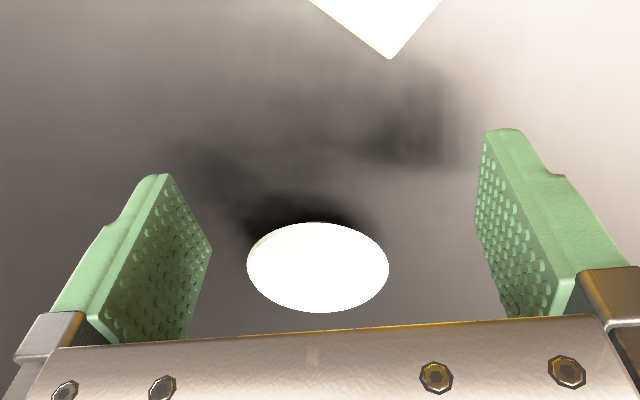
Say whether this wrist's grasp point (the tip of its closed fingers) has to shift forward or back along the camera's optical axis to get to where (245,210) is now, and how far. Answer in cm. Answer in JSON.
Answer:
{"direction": "forward", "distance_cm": 3.7}

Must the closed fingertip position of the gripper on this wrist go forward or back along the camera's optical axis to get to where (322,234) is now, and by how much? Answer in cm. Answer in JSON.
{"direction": "forward", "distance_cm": 2.1}

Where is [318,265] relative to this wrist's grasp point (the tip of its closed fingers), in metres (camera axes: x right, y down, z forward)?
(-0.003, 0.028, 0.033)

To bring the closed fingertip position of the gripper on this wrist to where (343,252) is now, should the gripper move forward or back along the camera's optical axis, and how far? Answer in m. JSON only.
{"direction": "forward", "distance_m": 0.027}

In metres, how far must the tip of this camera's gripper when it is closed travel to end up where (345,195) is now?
0.030

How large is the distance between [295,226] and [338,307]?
56 millimetres

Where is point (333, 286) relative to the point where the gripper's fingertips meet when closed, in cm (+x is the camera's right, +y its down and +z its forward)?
(0.3, 3.8, 4.3)

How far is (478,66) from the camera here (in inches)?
4.85

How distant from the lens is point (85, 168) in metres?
0.156

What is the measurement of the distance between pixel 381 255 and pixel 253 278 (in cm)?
5.6

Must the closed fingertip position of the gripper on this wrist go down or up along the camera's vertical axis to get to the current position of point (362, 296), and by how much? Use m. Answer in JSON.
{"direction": "down", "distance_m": 0.044}

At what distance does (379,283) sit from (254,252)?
0.181ft

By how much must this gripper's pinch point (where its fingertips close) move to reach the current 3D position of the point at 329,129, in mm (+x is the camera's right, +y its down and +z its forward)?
(1, -24, 9)

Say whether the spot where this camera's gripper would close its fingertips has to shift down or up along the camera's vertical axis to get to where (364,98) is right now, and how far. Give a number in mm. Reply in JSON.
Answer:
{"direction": "up", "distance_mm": 33}

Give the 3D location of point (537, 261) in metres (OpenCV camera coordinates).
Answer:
(0.045, 0.013, 0.081)

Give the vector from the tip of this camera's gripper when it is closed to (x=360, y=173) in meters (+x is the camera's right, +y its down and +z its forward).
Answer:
(0.013, -0.010, 0.022)

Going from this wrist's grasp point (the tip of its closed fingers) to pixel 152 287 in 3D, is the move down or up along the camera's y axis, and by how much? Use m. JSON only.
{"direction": "down", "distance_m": 0.025}

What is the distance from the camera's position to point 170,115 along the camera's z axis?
0.139 m

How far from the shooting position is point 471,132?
0.139 m

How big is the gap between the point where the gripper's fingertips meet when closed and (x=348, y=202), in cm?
3.3
